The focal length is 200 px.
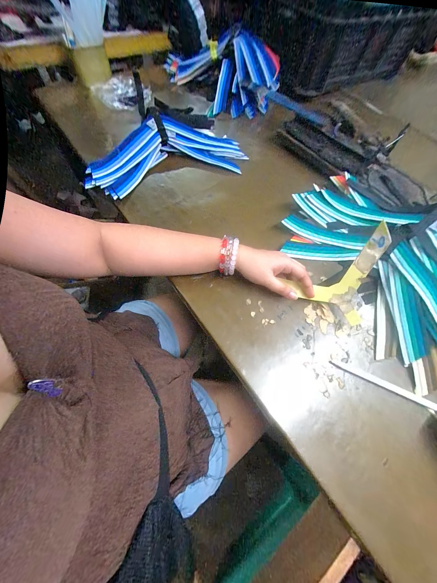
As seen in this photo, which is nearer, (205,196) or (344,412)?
(344,412)

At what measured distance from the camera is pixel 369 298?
1.178 feet

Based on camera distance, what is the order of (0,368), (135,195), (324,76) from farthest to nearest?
(324,76), (135,195), (0,368)

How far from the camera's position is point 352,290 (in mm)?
322

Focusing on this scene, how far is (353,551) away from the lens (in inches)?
9.27

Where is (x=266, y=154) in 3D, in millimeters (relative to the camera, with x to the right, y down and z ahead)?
(156, -440, 652)

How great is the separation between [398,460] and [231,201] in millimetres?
500

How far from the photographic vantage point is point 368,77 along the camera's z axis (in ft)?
2.187

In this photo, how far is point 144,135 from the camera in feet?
1.568

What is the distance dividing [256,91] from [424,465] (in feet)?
2.955

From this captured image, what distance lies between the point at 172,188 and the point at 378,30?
2.146ft

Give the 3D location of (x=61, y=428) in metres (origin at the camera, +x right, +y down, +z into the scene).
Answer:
(-0.109, 0.095, 0.140)

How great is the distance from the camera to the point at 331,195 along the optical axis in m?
0.419

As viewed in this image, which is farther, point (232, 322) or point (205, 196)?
point (205, 196)

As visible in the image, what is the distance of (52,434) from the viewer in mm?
135

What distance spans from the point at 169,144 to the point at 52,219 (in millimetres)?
366

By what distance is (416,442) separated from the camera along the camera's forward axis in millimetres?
270

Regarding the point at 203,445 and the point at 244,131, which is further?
the point at 244,131

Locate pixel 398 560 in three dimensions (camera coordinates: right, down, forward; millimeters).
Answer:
(191, 285, 215)

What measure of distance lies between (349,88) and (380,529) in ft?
3.568

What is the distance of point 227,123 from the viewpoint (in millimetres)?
603

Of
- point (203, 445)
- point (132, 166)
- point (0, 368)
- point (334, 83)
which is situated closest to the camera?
point (0, 368)

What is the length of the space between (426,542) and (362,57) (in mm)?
1013
